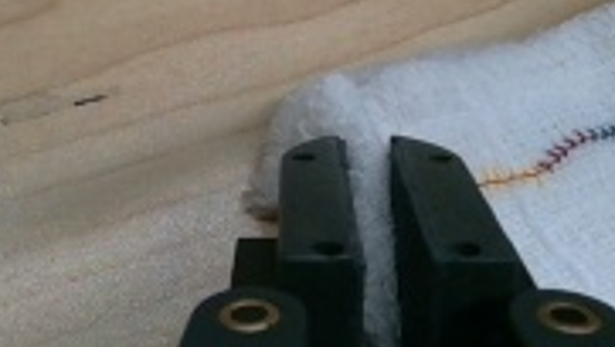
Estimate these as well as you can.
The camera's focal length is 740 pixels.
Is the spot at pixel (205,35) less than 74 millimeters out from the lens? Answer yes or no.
no
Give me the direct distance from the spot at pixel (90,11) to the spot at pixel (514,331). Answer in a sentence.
The estimated distance from the spot at pixel (514,331) to the spot at pixel (90,11) is 93 millimeters.
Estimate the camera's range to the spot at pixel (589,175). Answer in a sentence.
Along the camera's viewing axis, the spot at pixel (589,175) is 117 millimeters out.
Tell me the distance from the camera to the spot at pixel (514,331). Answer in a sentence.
Seen from the camera, the spot at pixel (514,331) lies at a depth of 68 millimeters.
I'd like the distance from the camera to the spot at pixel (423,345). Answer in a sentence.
The camera's distance to the spot at pixel (423,345) comes out to 78 millimeters.
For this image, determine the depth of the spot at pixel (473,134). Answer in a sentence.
The spot at pixel (473,134) sits 117 millimeters from the camera.
